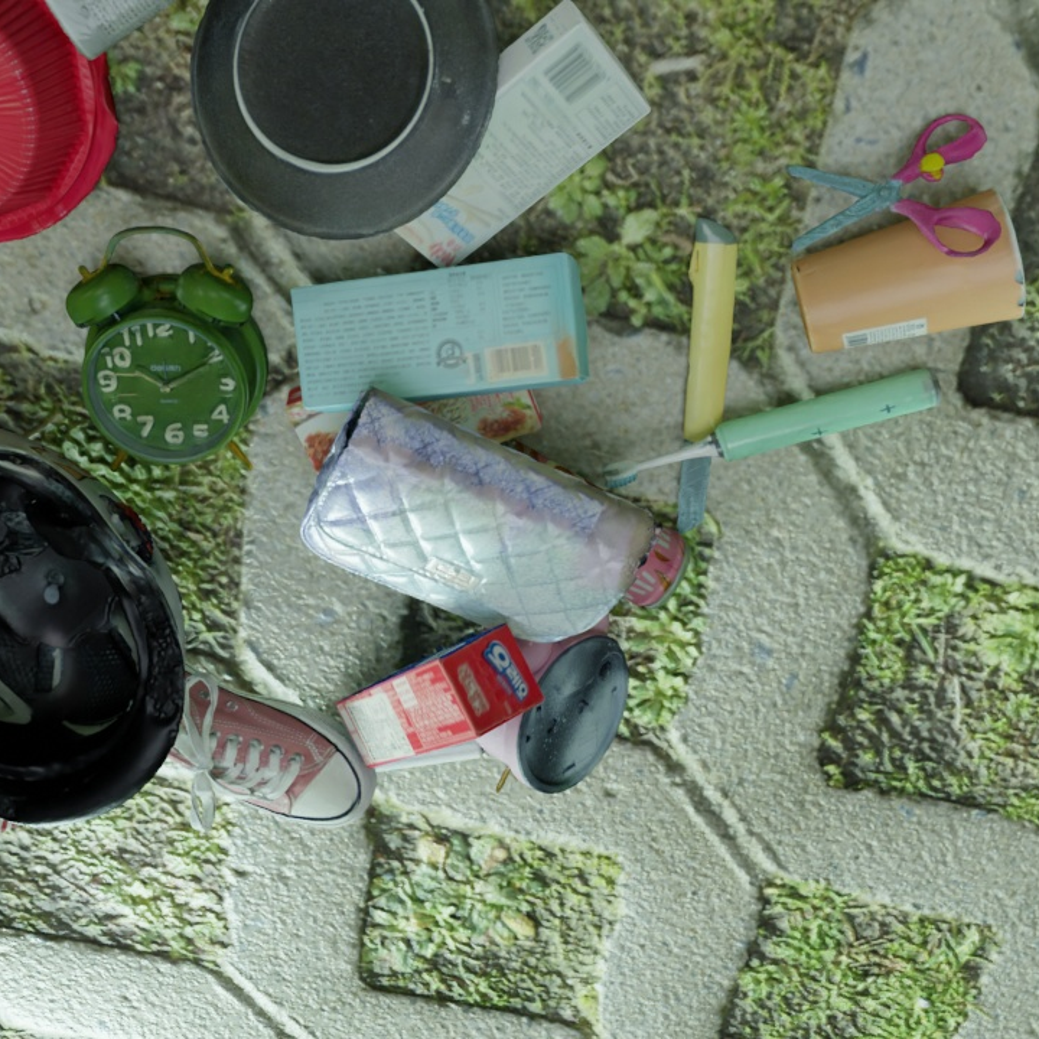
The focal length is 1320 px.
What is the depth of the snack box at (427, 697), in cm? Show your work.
Edges: (355, 745), (526, 660)
True size across the view ≈ 12.8 cm
Size in pixels = √((526 - 355)² + (745 - 660)²) = 191 px
Depth = focal length × true size / size in pixels = 1320 × 12.8 / 191 = 88.5 cm
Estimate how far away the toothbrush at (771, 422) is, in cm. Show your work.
Edges: (604, 474), (935, 386)
True size across the view ≈ 22.2 cm
Size in pixels = √((935 - 604)² + (474 - 386)²) = 342 px
Depth = focal length × true size / size in pixels = 1320 × 22.2 / 342 = 85.7 cm
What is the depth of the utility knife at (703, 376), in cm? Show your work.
Edges: (715, 221), (699, 523)
True size across the view ≈ 19.6 cm
Size in pixels = √((715 - 699)² + (523 - 221)²) = 302 px
Depth = focal length × true size / size in pixels = 1320 × 19.6 / 302 = 85.7 cm
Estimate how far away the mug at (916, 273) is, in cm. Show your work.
Edges: (797, 304), (1019, 252)
True size across the view ≈ 13.7 cm
Size in pixels = √((1019 - 797)² + (304 - 252)²) = 228 px
Depth = focal length × true size / size in pixels = 1320 × 13.7 / 228 = 79.3 cm
